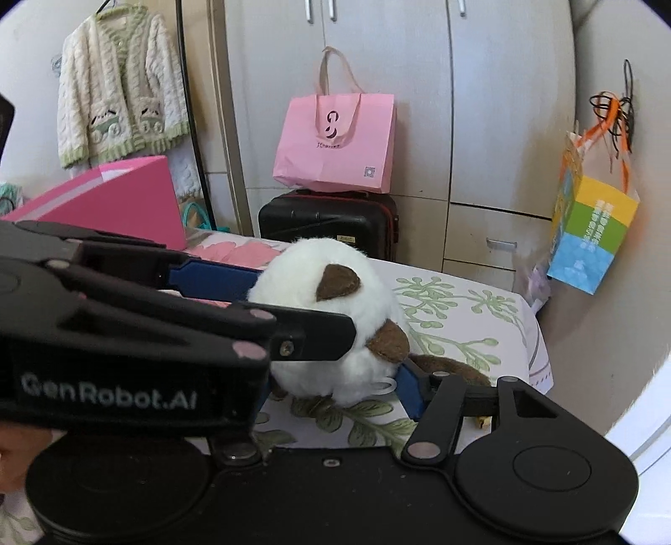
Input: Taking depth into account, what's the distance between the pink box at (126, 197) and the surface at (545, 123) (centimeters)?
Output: 89.7
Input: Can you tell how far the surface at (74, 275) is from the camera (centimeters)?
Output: 5.7
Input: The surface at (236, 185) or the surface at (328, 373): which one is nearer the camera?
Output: surface at (328, 373)
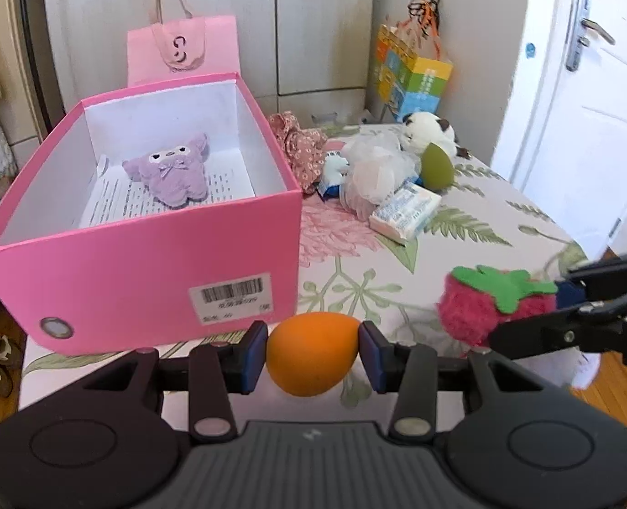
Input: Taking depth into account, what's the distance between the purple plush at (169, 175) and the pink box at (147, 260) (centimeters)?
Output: 18.8
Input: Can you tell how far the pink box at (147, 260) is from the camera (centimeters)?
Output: 16.4
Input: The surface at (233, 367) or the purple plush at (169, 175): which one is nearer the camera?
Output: surface at (233, 367)
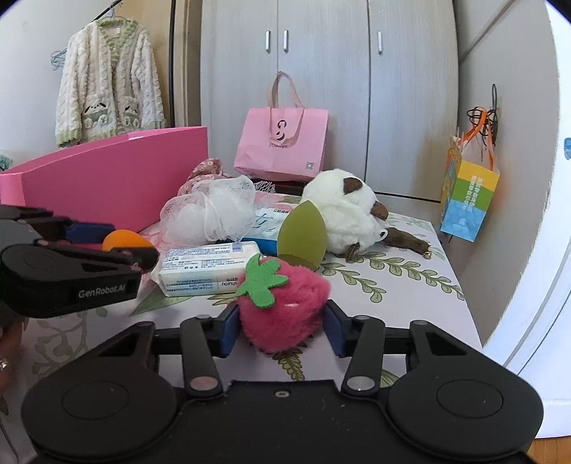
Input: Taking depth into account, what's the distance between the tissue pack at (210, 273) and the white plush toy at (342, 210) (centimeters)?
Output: 11.8
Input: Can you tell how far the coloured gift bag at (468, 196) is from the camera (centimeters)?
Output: 49.7
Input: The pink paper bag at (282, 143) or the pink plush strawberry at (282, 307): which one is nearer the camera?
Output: pink plush strawberry
